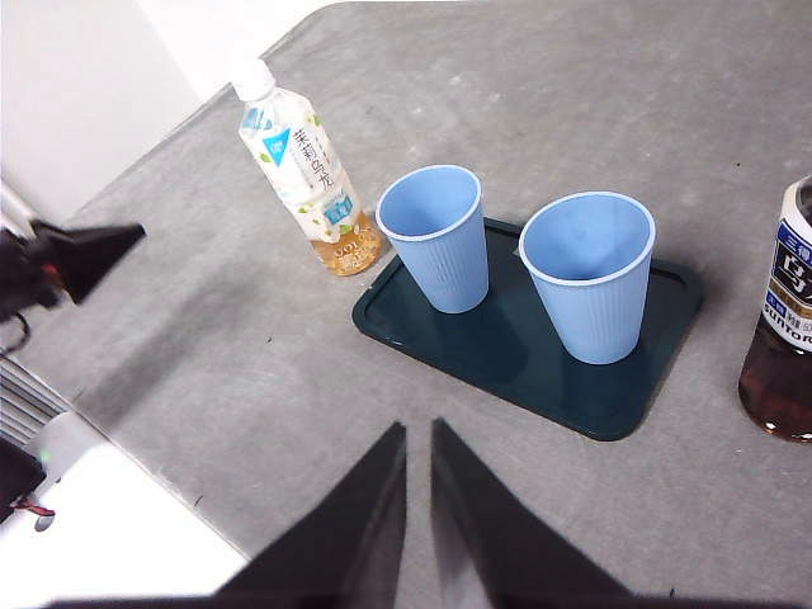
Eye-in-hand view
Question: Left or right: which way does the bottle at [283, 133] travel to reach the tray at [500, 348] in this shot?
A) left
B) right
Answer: B)

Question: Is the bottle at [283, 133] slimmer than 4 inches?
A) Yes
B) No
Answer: A)

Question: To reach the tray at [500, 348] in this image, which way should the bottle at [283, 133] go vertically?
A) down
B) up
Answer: A)

